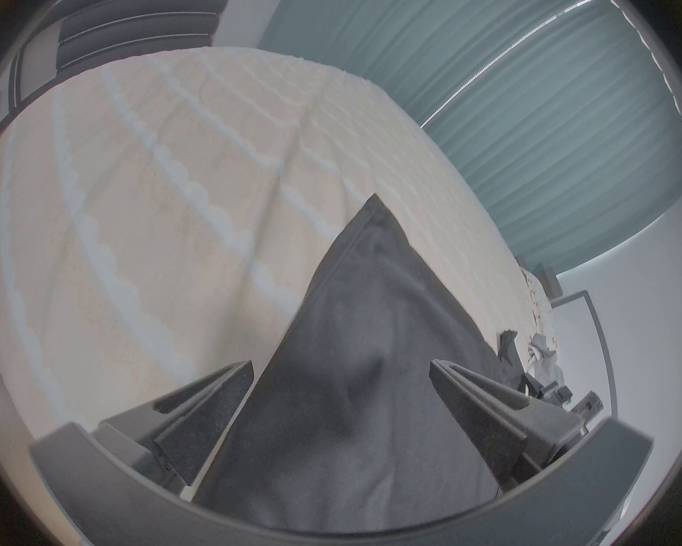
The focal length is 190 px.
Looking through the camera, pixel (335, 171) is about 21.9cm away.
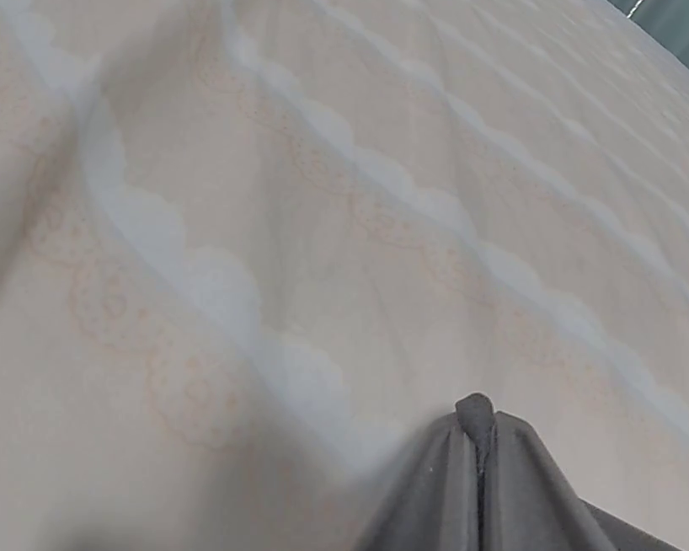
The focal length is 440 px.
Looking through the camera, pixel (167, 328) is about 10.0cm away.
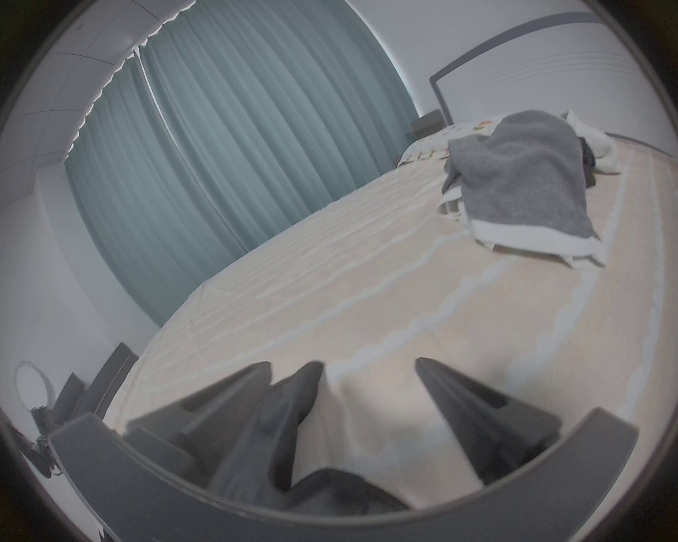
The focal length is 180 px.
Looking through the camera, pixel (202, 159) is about 102.1cm away.
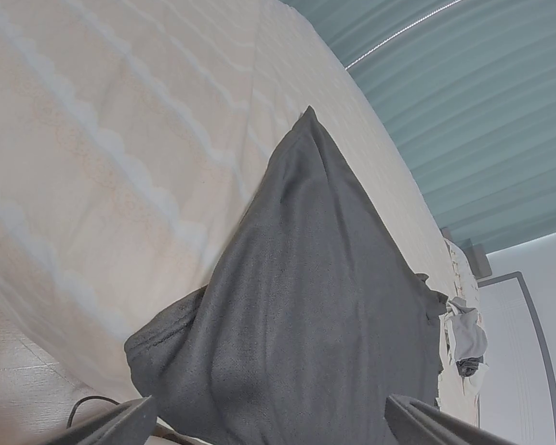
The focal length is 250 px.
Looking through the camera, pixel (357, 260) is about 31.8cm away.
